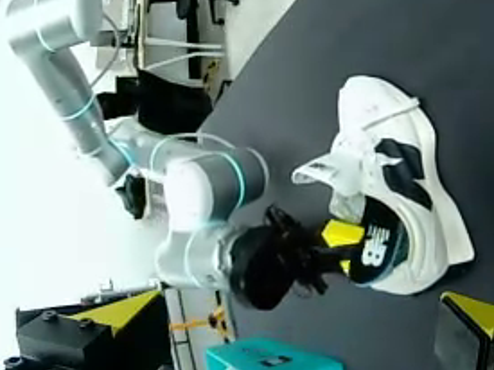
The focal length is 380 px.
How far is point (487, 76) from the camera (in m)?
0.37
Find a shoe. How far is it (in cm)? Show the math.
Location: (381, 173)
Edge pixels: (335, 215), (435, 155)
Span in the image = √((435 - 335)² + (215 - 155)²) = 117 px
Actual span ≈ 13.8 cm
Distance from the camera = focal length × actual span / span in the image = 380 × 13.8 / 117 = 44.8 cm
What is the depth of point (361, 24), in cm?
54.7
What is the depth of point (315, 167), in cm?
40.0
